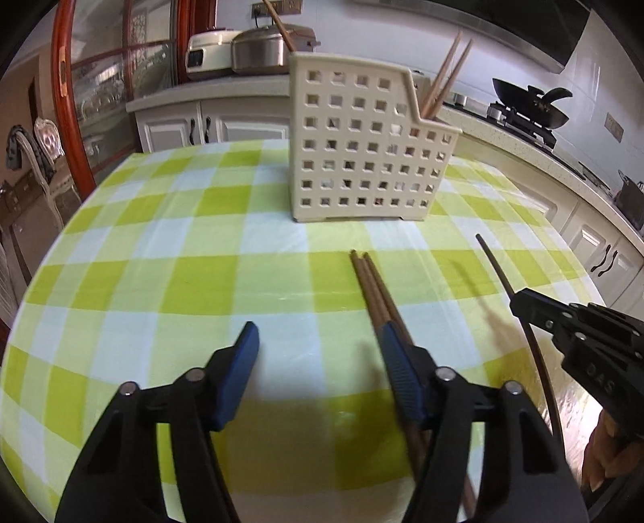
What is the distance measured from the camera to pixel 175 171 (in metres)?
0.299

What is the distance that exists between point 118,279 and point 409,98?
0.282 m

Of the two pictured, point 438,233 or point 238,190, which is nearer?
point 438,233

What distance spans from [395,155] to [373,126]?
1.25 inches

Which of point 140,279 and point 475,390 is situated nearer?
point 475,390

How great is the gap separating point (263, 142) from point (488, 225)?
0.364 meters

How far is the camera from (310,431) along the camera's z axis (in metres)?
0.111

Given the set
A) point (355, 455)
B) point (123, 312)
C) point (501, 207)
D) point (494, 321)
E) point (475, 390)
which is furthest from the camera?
point (501, 207)

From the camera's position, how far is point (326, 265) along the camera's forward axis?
0.638ft

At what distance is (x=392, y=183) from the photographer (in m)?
0.207

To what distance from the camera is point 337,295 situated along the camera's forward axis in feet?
0.575

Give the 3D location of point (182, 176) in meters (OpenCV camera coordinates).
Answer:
(-0.192, -0.122, 0.289)

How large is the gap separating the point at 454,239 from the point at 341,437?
0.215 meters

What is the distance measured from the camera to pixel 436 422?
0.061m

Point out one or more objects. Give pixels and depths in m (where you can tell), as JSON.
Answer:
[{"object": "chair", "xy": [44, 149]}, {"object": "white cooker", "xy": [205, 54]}, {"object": "steel rice cooker", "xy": [266, 50]}, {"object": "green-and-white checked cloth", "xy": [193, 278], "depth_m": 0.175}, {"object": "black wok", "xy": [531, 109]}]

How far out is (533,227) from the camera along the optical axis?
0.284m

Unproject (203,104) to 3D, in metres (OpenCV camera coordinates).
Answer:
(-0.342, -0.468, 0.554)

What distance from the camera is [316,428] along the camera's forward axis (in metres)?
0.112
